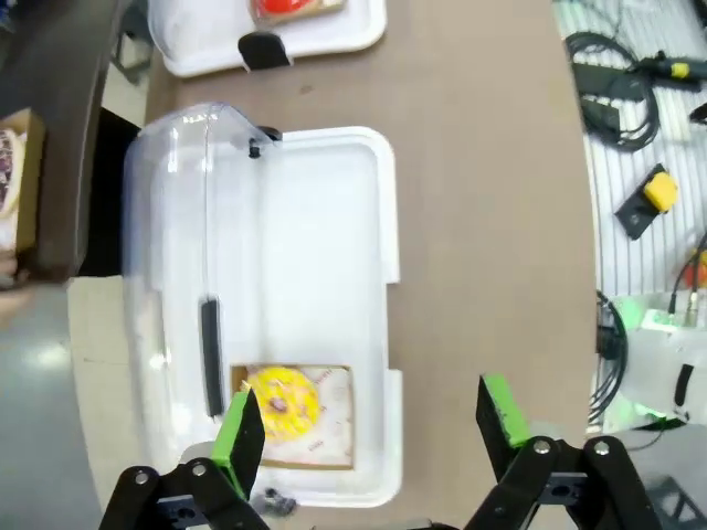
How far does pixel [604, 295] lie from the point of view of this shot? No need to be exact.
0.57m

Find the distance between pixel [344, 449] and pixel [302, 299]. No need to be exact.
0.19m

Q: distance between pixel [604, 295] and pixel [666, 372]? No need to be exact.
0.18m

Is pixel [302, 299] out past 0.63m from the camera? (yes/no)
No

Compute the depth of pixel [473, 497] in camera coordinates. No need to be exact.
0.45m

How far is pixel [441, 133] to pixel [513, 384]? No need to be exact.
0.32m

